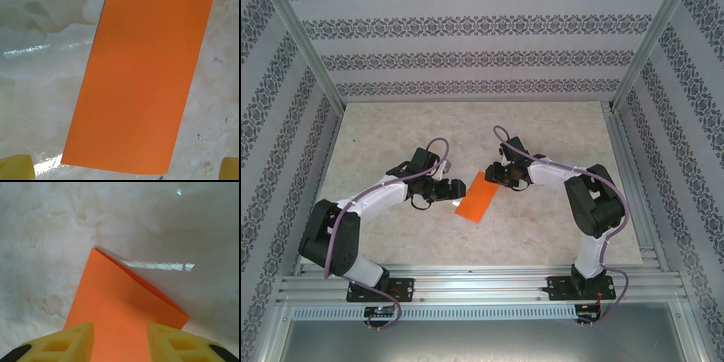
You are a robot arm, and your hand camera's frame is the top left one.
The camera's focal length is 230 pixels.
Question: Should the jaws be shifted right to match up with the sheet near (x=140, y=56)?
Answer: yes

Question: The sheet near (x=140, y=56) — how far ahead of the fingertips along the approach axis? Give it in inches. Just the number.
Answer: 4.2

